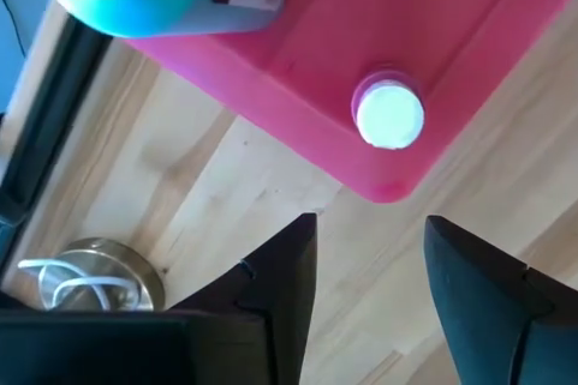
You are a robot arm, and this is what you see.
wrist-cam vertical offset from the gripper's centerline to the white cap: up 23 mm
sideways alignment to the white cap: right 11 mm
